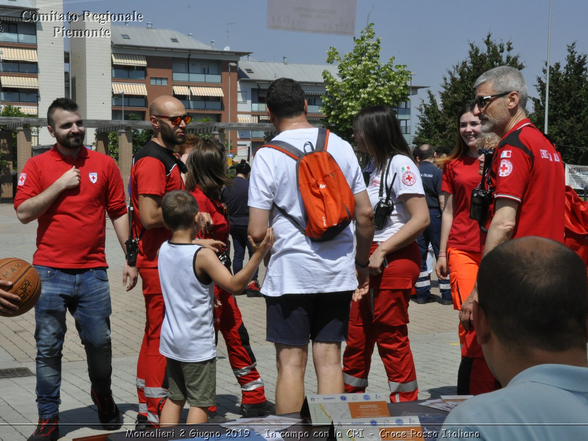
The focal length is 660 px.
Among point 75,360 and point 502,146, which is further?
point 75,360

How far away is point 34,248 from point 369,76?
34.0ft

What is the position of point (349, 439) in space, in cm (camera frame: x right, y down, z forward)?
(20, 78, 233)

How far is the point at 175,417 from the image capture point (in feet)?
13.2

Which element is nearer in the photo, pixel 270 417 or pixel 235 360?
pixel 270 417

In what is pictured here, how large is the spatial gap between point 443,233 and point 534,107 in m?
18.7

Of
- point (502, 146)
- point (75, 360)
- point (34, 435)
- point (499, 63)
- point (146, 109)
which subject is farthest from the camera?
point (146, 109)

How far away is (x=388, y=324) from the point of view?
4.39 m

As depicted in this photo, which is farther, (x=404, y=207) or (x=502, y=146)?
(x=404, y=207)

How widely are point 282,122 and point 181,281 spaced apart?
3.78ft

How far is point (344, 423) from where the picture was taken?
2.38m

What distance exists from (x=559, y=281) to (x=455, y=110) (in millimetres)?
31394

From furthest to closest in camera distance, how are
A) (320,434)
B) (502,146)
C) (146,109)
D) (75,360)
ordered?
1. (146,109)
2. (75,360)
3. (502,146)
4. (320,434)

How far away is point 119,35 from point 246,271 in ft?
4.95

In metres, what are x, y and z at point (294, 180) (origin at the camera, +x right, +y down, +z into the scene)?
(0.00, -0.24, 3.84)

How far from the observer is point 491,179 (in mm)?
3735

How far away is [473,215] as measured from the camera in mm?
3748

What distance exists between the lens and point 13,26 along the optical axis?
5.09 meters

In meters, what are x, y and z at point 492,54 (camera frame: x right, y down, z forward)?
(7.41, -6.21, 24.37)

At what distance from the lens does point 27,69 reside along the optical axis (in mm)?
11856

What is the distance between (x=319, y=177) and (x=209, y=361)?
131 cm

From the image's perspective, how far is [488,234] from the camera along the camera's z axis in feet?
11.4

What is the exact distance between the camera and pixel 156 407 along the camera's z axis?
14.3 ft
